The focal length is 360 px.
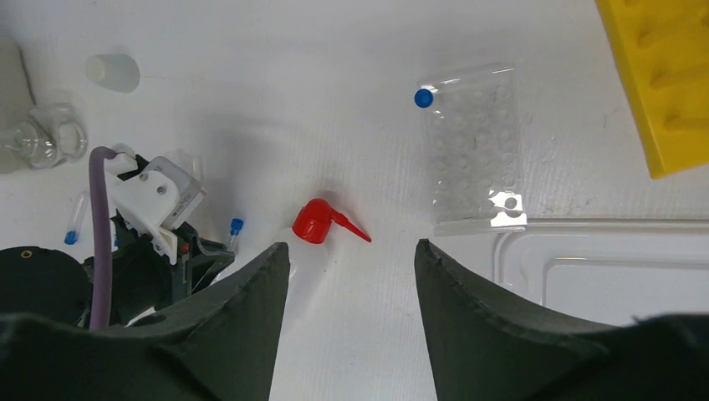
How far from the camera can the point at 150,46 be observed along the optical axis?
0.414 m

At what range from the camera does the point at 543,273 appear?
30.8 centimetres

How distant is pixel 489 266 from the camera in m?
0.335

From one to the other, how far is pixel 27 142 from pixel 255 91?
0.288 m

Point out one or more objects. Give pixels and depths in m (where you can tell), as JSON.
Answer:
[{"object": "nozzle", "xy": [322, 220], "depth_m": 0.336}, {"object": "clear holed tray", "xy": [477, 150]}, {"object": "small clear cap", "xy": [113, 73]}]

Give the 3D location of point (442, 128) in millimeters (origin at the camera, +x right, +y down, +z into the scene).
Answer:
(80, -69, 328)

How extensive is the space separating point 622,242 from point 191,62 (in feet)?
1.486

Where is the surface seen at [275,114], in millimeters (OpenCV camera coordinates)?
(-83, -94, 378)

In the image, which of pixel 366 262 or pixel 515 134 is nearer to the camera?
pixel 515 134

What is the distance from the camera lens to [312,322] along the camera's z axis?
0.407 m

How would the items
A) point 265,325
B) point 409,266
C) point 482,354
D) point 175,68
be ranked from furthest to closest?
point 175,68
point 409,266
point 265,325
point 482,354

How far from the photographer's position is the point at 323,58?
0.352 meters

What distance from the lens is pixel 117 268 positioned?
270 mm

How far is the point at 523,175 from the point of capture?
0.314m

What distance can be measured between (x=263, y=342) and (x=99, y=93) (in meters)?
0.487

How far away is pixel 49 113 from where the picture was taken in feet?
1.515

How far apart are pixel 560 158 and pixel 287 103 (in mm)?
261

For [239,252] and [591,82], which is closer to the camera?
[591,82]
